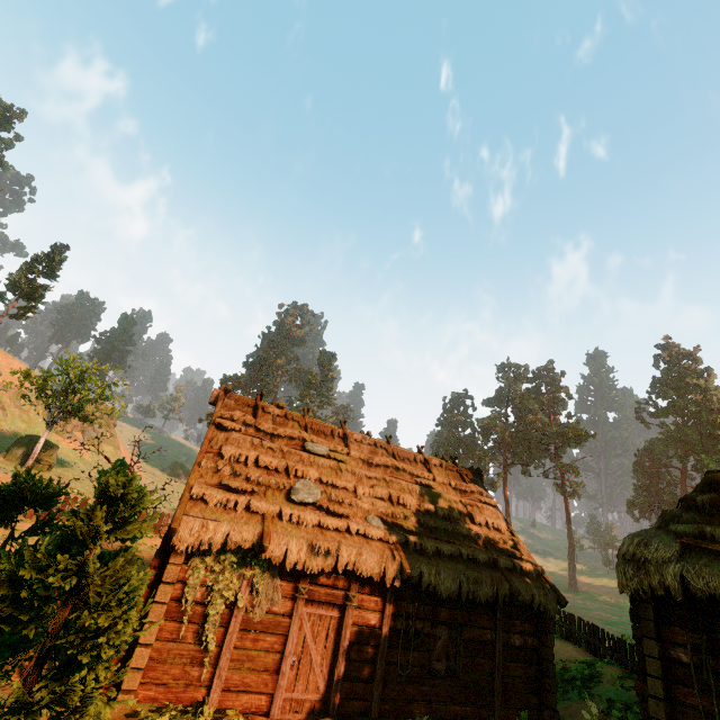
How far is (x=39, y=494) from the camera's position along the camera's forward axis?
4.96 m

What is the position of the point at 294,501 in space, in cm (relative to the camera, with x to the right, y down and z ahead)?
(-189, 404, 1031)

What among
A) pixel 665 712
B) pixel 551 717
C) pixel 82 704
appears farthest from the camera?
pixel 551 717

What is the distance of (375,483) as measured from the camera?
13.0 meters

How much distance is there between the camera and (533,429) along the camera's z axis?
61.8 meters

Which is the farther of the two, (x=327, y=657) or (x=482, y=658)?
(x=482, y=658)

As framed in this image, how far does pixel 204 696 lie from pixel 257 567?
8.15ft

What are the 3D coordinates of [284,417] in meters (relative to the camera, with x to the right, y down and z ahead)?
(-2.97, 2.27, 14.08)

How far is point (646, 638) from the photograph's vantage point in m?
8.58

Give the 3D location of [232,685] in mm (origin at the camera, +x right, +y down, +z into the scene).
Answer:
(-2831, 7220, 7980)

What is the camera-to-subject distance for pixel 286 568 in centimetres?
924

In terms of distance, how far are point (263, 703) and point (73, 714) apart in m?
6.98

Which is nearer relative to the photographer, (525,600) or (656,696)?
(656,696)

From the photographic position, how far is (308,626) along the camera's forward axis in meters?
9.10

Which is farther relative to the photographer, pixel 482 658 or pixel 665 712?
pixel 482 658

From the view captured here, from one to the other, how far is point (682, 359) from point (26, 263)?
104 meters

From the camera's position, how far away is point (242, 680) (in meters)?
8.09

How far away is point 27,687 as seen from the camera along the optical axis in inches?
133

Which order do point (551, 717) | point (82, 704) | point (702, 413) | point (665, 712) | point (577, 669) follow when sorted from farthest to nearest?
point (702, 413), point (577, 669), point (551, 717), point (665, 712), point (82, 704)

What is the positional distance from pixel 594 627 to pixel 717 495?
1133cm

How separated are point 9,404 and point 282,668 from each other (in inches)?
1887

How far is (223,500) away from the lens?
30.1 feet

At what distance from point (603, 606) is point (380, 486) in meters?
47.8
